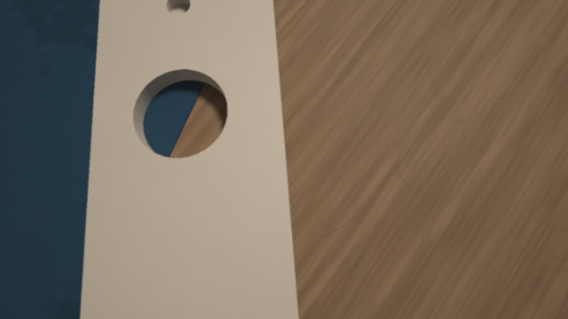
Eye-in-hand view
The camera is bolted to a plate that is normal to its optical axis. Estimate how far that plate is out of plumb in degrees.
76

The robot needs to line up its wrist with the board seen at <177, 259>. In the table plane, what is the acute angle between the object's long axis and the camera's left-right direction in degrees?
86

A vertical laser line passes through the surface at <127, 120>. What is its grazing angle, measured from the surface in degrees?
90

